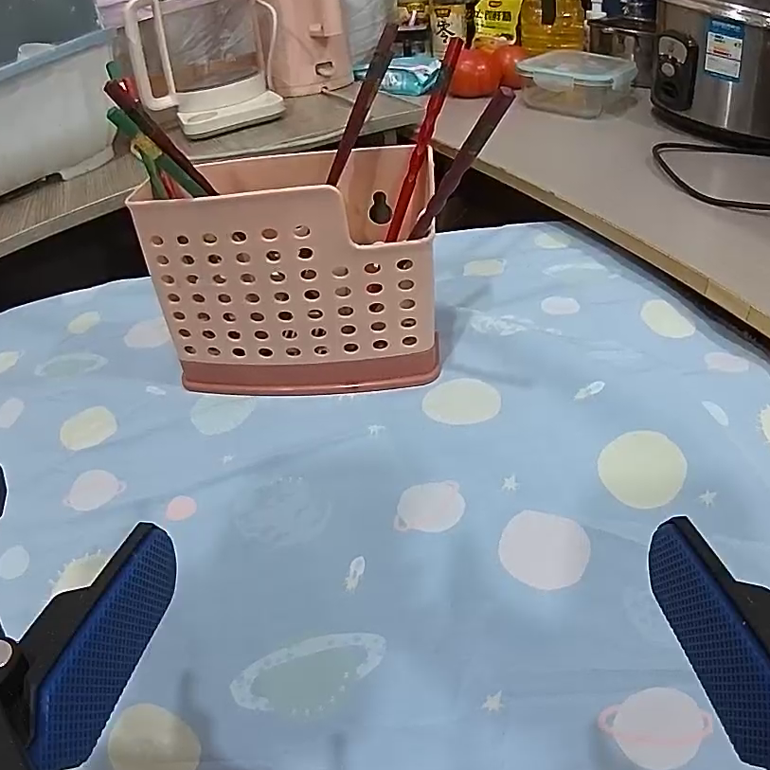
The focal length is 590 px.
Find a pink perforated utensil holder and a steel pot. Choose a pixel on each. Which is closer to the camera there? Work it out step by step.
Pink perforated utensil holder: at (279, 282), depth ~ 34.2 cm
Steel pot: at (738, 26), depth ~ 55.0 cm
Depths: 34.2 < 55.0
Closer to the camera: pink perforated utensil holder
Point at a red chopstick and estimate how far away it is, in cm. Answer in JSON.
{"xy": [443, 81], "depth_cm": 33.3}
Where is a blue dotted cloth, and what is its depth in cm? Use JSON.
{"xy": [411, 714], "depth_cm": 22.2}
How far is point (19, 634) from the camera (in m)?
0.244
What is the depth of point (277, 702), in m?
0.228
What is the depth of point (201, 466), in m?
0.341
